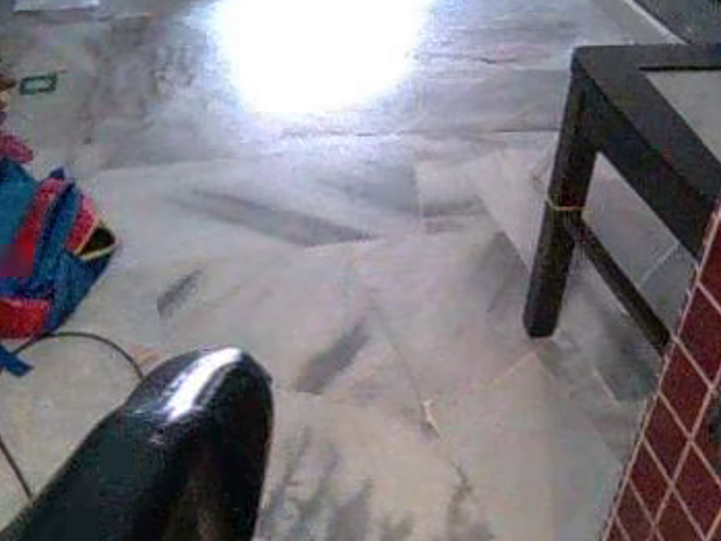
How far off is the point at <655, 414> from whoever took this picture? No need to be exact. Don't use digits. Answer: twenty-three inches
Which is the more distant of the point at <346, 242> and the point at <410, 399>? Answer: the point at <346, 242>
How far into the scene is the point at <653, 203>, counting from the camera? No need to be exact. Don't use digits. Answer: thirty-three inches
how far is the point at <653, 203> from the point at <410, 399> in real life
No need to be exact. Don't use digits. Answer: sixteen inches
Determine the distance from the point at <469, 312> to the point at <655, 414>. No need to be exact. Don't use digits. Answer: twenty-five inches
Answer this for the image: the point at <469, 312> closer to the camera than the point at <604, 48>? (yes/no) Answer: no
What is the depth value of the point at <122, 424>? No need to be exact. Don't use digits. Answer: three inches
